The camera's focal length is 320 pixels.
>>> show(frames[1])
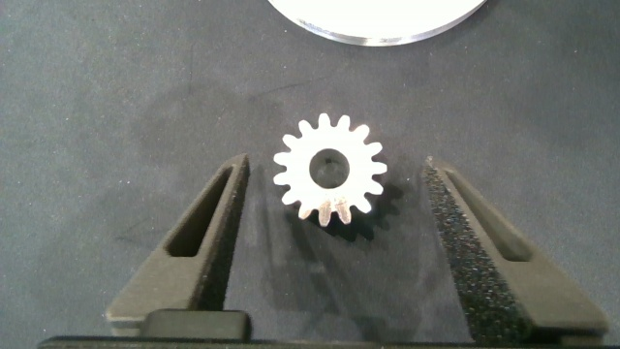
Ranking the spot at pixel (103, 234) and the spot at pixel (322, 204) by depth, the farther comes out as the spot at pixel (103, 234).
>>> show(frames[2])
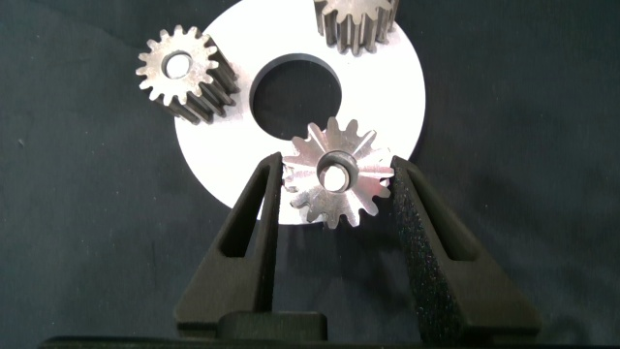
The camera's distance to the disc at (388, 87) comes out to 6.6 in.
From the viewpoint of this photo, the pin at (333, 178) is 4.9 in away.
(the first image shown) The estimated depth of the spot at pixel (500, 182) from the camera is 5.5 in.
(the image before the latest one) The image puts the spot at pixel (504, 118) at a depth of 5.6 in.
